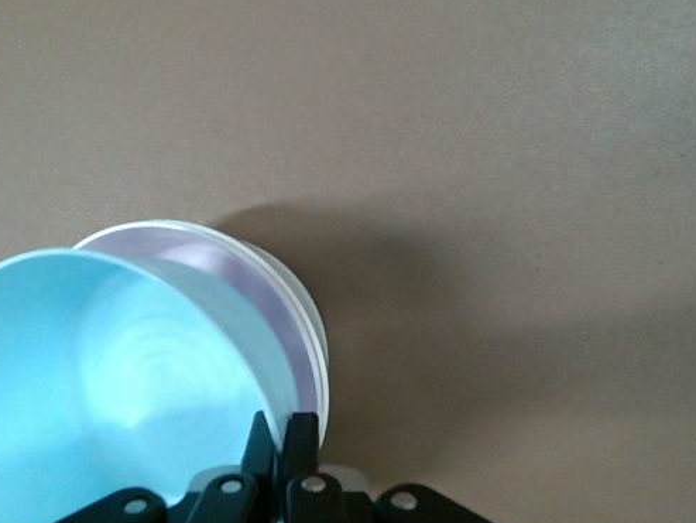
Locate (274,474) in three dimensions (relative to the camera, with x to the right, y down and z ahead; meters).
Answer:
(-0.018, 0.052, 0.134)

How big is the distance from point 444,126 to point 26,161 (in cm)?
18.8

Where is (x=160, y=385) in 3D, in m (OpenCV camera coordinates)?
(-0.065, 0.042, 0.186)

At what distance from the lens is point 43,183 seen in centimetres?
24.2

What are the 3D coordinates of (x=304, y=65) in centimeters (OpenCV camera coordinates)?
(-1.7, -7.7, 21.1)

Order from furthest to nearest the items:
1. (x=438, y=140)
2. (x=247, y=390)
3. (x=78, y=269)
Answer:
1. (x=438, y=140)
2. (x=247, y=390)
3. (x=78, y=269)

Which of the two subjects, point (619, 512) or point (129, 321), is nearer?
point (129, 321)

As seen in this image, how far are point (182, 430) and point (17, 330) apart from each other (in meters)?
0.063

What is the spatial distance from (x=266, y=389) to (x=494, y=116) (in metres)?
0.129

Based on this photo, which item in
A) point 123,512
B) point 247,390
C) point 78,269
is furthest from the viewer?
point 247,390

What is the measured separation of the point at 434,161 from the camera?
20.8 cm

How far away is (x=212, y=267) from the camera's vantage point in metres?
0.177

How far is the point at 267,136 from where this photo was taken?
0.218 metres

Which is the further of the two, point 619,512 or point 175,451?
point 619,512

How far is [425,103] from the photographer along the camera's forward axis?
20.5 centimetres

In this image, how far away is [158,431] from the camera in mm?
189

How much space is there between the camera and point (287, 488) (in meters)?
0.117

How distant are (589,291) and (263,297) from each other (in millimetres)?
119

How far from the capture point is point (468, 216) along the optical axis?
0.685 ft

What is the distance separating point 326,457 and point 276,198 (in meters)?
0.111

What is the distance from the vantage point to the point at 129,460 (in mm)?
191

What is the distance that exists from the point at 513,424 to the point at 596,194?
0.305 feet

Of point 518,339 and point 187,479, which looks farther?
point 518,339
